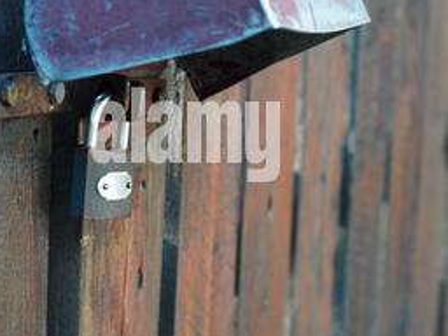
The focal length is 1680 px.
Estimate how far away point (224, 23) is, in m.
0.907
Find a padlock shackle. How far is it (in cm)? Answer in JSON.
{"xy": [98, 119], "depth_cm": 103.6}
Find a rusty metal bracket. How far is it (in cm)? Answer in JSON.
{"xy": [63, 93], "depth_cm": 102.8}
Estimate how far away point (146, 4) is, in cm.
93.7
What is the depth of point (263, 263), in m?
1.351
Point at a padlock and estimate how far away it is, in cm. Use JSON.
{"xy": [102, 172], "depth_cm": 103.3}
